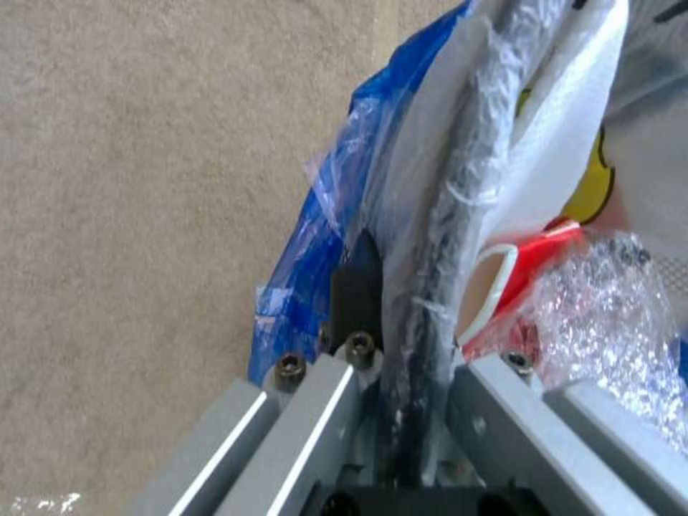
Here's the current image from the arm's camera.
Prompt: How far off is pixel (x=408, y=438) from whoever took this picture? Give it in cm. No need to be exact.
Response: 9

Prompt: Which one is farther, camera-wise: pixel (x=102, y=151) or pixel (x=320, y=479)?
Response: pixel (x=102, y=151)

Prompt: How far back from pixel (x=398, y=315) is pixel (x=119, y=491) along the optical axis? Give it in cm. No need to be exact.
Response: 23

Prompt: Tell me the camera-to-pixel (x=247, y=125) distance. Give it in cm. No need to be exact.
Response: 41

